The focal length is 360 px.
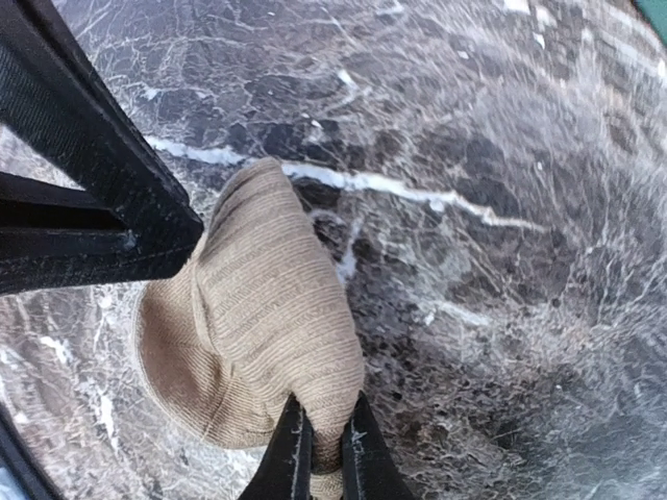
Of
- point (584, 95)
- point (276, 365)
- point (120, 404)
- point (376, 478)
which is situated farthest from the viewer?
point (120, 404)

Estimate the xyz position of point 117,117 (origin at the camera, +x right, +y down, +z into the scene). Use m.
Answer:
(-0.041, -0.026, 0.059)

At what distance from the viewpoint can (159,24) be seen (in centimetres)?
15.6

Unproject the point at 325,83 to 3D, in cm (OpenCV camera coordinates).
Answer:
(0.1, -6.3, 12.5)

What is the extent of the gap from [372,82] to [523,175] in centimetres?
6.3

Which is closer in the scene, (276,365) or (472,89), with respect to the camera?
(276,365)

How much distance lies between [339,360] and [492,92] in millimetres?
105

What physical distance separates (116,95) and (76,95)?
0.138 metres

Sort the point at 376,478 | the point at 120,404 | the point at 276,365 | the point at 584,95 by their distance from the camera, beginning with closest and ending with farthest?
the point at 376,478 → the point at 276,365 → the point at 584,95 → the point at 120,404

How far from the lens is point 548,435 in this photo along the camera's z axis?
91 millimetres

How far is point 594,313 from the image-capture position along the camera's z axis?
0.093 m

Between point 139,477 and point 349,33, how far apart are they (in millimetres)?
212

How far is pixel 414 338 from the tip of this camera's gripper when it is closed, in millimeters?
40

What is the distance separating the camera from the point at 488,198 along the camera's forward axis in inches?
4.20

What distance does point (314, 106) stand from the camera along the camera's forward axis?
0.125 m

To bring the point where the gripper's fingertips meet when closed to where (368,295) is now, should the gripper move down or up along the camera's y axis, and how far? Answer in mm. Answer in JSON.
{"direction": "up", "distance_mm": 38}

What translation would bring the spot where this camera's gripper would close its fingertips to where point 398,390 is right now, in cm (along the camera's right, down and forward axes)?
(2.3, -0.8, 1.2)

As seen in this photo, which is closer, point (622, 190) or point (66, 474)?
point (622, 190)

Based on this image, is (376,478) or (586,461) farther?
(586,461)

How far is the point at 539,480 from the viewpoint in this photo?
0.292 feet

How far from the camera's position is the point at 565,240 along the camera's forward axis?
3.88 inches

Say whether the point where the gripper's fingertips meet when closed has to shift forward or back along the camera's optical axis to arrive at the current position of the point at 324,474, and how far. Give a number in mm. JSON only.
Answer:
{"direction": "back", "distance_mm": 27}

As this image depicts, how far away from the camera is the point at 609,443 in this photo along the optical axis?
0.084 metres

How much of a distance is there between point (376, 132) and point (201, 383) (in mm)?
100

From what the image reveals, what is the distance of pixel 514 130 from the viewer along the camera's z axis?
0.107 metres

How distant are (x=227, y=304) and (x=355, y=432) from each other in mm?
43

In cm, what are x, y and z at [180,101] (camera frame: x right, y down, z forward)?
(-6.4, -6.7, 14.2)
